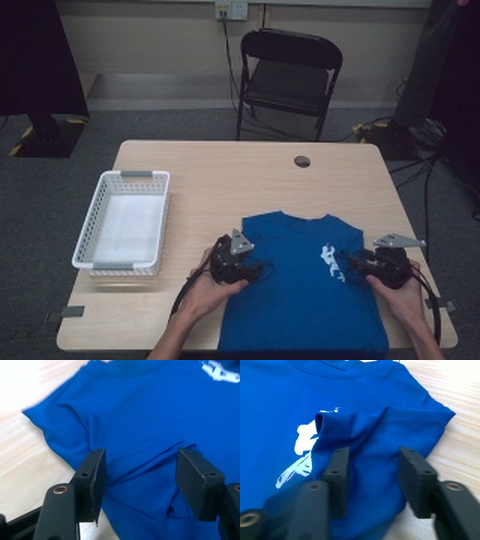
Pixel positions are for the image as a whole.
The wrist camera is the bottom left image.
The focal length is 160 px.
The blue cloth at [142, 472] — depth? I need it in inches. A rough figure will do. approx. 4 in
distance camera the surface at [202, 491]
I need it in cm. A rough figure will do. approx. 7 cm
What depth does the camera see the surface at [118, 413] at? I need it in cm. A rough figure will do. approx. 15 cm
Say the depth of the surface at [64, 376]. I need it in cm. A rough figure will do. approx. 20 cm
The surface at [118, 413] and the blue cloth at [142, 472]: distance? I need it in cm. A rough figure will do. approx. 7 cm
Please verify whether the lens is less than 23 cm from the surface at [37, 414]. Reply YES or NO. YES
